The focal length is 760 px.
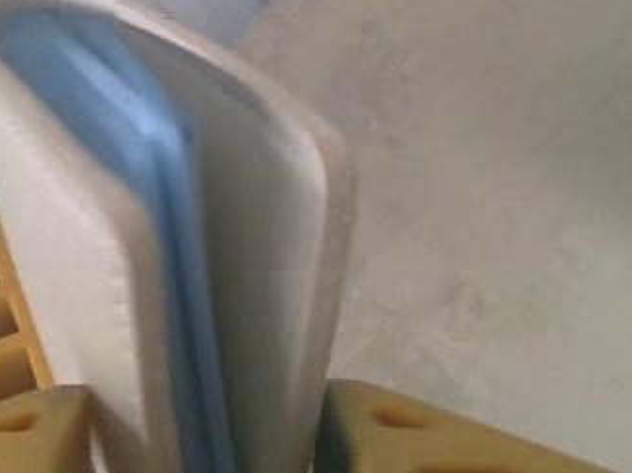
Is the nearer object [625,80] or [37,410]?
[37,410]

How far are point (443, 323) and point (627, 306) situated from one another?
9.0 cm

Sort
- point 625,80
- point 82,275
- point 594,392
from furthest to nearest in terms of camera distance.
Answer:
point 625,80 → point 594,392 → point 82,275

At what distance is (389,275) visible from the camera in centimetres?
45.4

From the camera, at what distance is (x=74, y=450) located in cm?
7.6

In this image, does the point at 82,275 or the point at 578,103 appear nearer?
the point at 82,275

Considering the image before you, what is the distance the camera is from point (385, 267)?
45.9cm

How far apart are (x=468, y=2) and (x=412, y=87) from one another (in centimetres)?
7.1

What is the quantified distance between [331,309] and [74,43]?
47mm

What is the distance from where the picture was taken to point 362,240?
0.481 metres

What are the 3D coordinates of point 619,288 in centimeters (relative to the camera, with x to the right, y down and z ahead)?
(13.3, 2.2, 36.5)

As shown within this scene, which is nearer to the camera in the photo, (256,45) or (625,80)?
(625,80)

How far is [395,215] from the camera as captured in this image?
0.473 meters

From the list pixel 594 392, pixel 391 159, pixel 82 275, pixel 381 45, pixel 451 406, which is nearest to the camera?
pixel 82 275

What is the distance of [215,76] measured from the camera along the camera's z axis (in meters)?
0.080

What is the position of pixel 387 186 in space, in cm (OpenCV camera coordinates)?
(4.4, -3.2, 49.0)

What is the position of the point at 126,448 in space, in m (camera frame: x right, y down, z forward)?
(-0.020, 0.022, 0.081)

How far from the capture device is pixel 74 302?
0.081 metres

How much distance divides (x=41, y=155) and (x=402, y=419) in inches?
1.85

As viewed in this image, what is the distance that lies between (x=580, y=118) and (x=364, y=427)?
37.4cm

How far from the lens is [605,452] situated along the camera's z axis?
0.337 m

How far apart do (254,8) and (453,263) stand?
0.441 metres

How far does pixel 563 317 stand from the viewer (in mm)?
376
